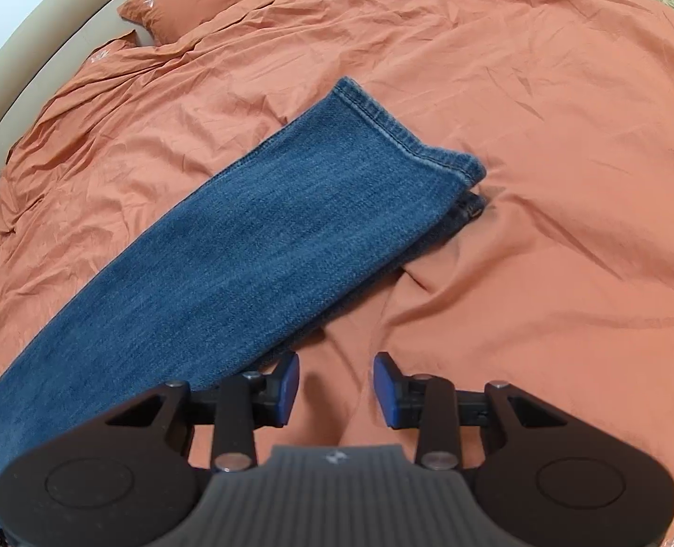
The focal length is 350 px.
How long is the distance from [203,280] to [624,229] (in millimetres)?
273

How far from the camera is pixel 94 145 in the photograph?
0.65 m

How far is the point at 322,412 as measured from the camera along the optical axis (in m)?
0.16

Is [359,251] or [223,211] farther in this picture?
[223,211]

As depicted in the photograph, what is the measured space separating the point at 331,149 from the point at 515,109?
0.14 meters

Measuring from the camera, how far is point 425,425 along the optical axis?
0.231ft

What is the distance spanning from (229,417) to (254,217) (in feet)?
0.64

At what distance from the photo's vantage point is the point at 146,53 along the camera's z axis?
75.1 centimetres

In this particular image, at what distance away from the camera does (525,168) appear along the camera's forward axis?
0.602 ft

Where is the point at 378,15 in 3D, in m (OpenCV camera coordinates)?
(0.051, -0.318, 0.345)

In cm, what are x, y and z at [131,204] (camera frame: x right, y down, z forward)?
(-26.1, -8.9, 38.6)

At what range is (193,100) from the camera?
0.47m

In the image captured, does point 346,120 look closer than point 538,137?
No

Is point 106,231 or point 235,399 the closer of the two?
point 235,399

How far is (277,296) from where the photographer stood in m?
0.21

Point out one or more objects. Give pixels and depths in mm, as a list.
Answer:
- orange bed (553,158): 178 mm

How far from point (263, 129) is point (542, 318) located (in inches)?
11.49

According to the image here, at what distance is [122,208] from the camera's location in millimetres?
392
